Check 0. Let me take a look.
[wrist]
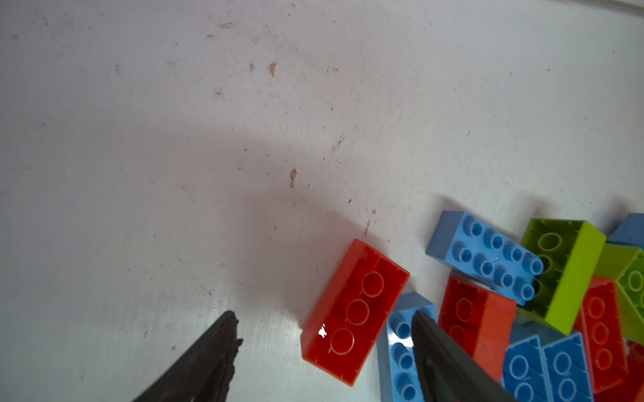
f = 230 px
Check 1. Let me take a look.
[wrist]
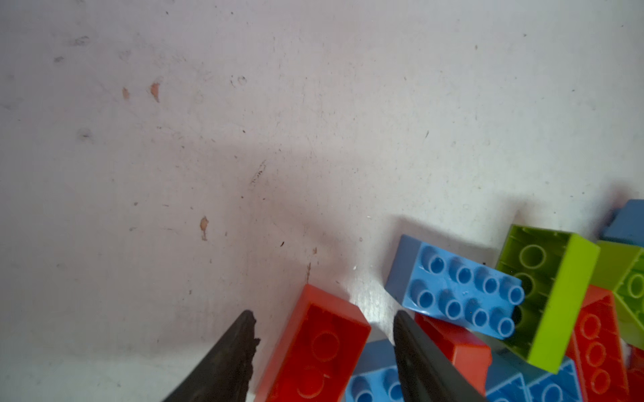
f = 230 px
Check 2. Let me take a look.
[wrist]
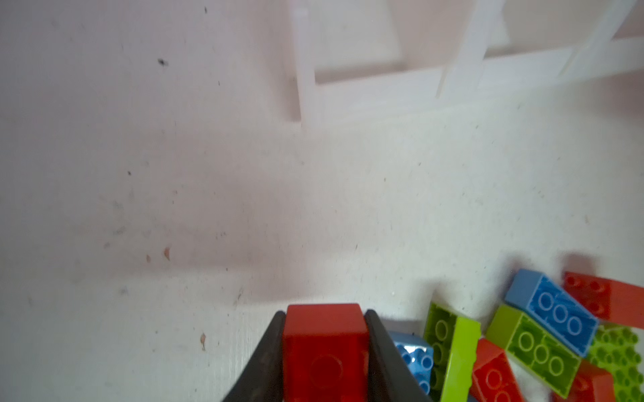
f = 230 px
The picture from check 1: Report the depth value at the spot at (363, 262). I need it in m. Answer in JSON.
{"value_m": 0.126}
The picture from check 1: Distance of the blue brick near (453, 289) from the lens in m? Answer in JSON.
{"value_m": 0.115}
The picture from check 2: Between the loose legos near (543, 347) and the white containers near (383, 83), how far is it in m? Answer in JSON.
{"value_m": 0.233}
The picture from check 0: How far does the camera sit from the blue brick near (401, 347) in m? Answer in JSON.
{"value_m": 0.132}
